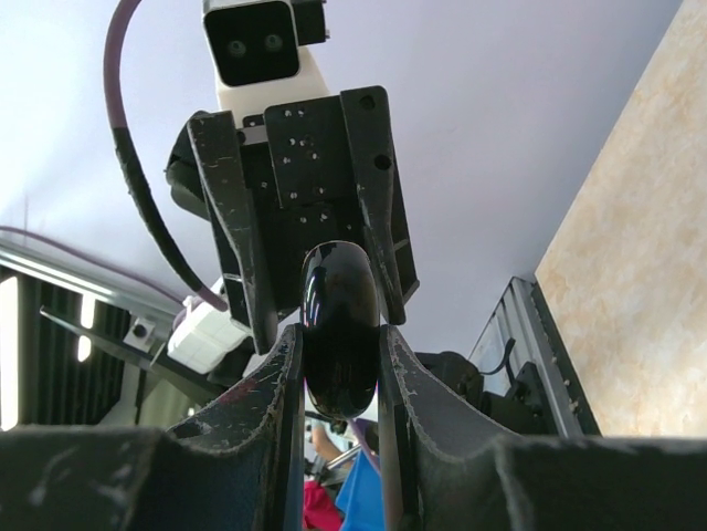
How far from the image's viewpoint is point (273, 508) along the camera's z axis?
7.5 centimetres

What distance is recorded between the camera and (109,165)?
790 mm

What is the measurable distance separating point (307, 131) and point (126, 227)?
0.706 metres

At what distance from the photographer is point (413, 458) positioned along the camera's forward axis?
0.245ft

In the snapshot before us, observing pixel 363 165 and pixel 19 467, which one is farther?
pixel 363 165

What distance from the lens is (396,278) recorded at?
0.585 ft

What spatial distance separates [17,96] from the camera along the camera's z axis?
30.14 inches

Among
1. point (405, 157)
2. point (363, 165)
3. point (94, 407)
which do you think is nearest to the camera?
point (363, 165)

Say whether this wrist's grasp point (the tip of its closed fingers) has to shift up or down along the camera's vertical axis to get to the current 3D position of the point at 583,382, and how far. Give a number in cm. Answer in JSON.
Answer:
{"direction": "down", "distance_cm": 9.3}

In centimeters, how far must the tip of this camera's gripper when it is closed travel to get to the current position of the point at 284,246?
10.0

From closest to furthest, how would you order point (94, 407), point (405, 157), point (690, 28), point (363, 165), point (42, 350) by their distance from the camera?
1. point (363, 165)
2. point (690, 28)
3. point (405, 157)
4. point (42, 350)
5. point (94, 407)

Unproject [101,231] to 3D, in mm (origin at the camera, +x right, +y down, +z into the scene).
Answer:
(-446, -59, 847)

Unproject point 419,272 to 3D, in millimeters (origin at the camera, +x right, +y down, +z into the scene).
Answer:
(108, 12, 784)

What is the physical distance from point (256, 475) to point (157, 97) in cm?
78.0

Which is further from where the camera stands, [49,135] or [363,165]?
[49,135]

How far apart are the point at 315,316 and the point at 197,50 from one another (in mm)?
682

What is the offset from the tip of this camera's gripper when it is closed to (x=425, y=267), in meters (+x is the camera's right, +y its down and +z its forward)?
(0.120, -0.019, 0.631)

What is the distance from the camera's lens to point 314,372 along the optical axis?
136 mm

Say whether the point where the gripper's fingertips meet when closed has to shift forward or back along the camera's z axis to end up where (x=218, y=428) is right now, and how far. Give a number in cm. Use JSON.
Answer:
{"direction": "back", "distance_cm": 7.6}

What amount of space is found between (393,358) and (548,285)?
0.564 metres

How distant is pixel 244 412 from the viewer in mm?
82

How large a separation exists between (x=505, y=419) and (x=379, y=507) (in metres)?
0.423

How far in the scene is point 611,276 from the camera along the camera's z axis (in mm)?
476

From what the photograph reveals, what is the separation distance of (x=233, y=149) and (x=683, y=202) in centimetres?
38.6

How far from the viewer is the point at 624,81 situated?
61.8 centimetres

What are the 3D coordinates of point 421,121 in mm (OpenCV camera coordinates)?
(98, -206, 684)

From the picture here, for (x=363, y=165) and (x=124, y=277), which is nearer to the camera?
(x=363, y=165)
